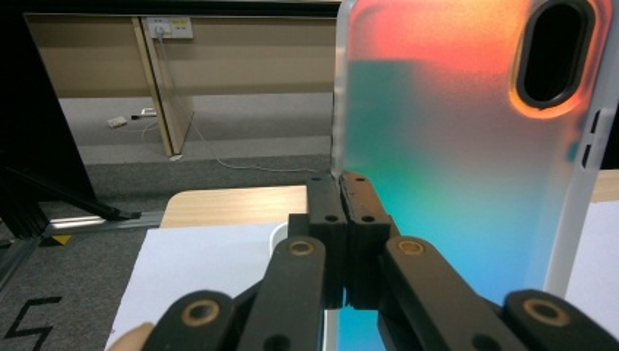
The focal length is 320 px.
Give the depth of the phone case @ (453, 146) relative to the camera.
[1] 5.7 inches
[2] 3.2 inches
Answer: [1]
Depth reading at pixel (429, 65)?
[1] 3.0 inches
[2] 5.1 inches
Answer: [2]
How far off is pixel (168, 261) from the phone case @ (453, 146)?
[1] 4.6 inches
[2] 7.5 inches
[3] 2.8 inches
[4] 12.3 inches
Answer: [4]
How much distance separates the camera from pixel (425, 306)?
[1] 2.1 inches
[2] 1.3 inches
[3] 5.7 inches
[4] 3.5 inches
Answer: [1]
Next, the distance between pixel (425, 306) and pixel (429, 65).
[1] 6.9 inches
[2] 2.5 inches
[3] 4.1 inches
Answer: [3]
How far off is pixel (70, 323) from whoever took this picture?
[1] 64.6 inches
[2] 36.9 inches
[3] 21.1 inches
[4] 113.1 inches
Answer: [2]
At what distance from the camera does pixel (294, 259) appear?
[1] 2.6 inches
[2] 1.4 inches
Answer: [1]
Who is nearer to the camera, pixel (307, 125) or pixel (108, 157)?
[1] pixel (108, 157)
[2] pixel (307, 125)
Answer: [1]
